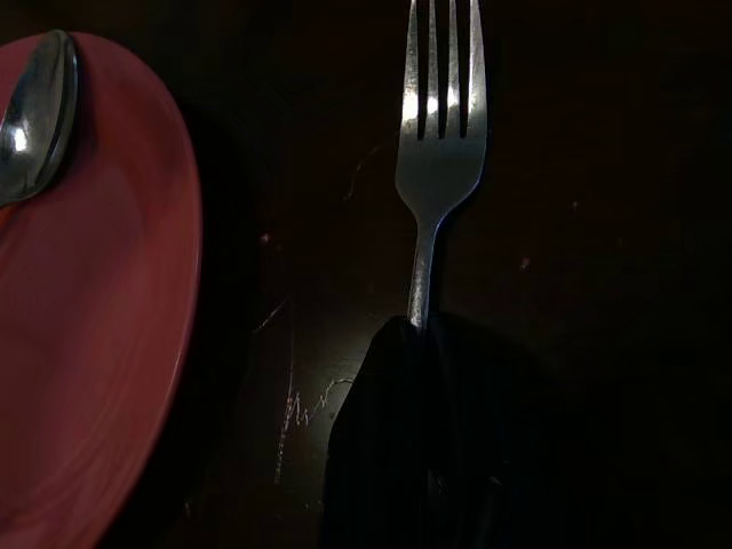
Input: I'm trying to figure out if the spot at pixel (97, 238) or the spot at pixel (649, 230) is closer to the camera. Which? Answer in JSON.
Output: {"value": "spot at pixel (649, 230)"}
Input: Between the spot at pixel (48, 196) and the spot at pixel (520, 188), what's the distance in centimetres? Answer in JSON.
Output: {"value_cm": 16.5}
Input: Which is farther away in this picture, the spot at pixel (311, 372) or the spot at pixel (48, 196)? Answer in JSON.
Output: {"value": "spot at pixel (48, 196)"}
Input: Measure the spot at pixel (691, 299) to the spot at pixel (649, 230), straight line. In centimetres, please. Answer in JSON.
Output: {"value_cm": 1.6}
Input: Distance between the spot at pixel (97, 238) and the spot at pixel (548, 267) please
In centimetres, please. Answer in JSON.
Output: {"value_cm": 13.8}
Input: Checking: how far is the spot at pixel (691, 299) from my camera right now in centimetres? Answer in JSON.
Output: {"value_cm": 9.0}
